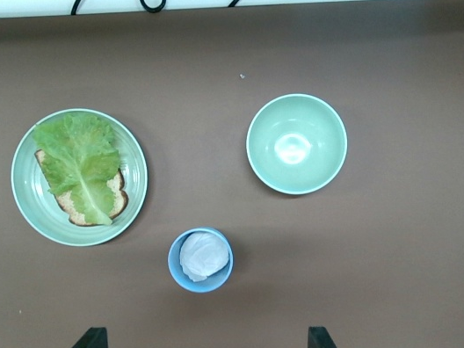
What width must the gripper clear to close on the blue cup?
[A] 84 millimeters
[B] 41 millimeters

[A]

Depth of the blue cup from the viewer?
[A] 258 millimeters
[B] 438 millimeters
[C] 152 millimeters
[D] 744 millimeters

[B]

